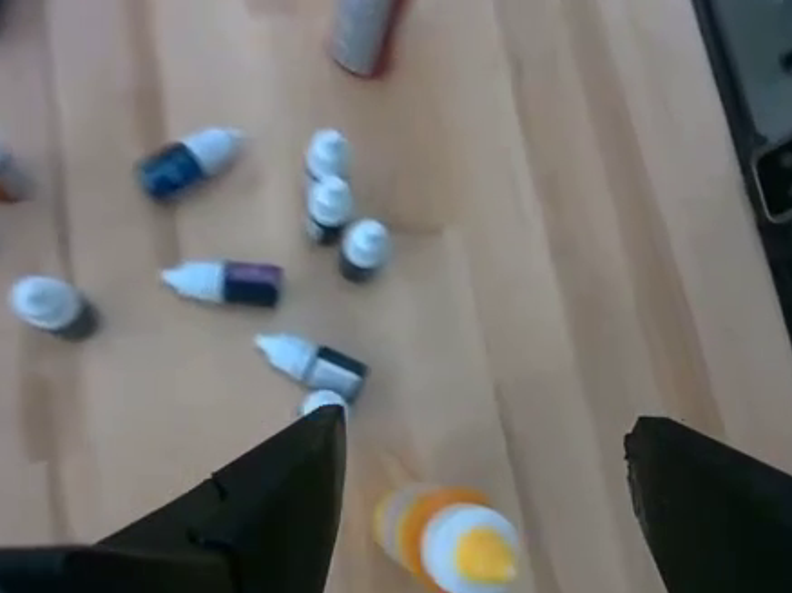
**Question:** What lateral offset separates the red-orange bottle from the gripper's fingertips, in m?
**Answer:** Left 0.044 m.

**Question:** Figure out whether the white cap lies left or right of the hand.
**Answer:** Left.

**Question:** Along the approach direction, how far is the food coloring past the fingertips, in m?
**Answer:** Around 0.139 m.

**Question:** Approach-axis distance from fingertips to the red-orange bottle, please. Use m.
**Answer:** Around 0.201 m.

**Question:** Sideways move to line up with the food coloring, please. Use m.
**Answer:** Left 0.099 m.

